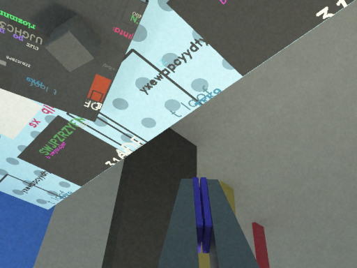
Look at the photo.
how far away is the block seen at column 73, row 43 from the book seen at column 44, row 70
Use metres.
roughly 0.084 m

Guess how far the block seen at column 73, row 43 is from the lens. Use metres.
Maybe 0.261 m.

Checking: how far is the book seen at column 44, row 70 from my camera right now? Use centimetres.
I'd say 32.5 cm.

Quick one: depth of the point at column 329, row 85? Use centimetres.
Estimated at 143.5 cm.

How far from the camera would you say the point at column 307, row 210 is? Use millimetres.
Roughly 2351 mm from the viewpoint.

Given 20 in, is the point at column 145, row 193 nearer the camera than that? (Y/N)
N

